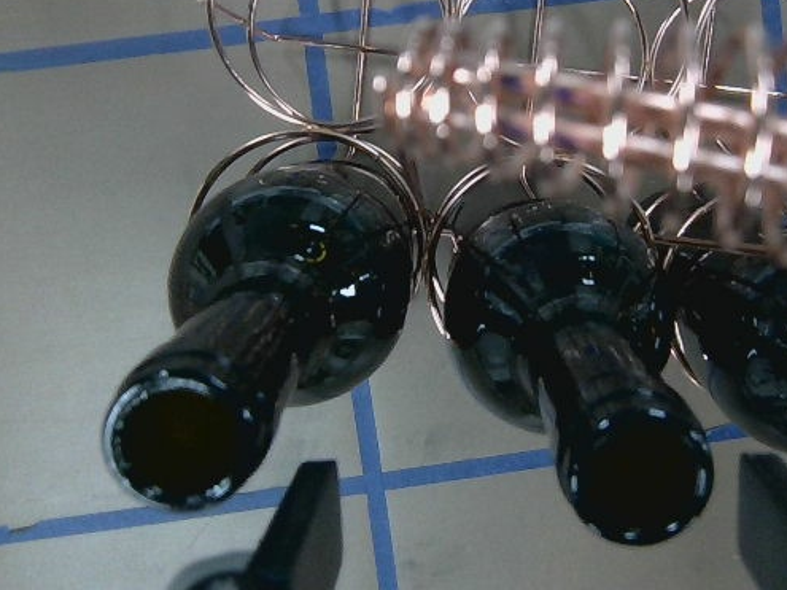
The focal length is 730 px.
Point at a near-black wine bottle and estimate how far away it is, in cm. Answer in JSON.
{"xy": [291, 267], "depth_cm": 18.3}
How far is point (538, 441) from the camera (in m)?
0.386
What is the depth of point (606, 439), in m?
0.129
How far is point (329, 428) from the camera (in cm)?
38.0
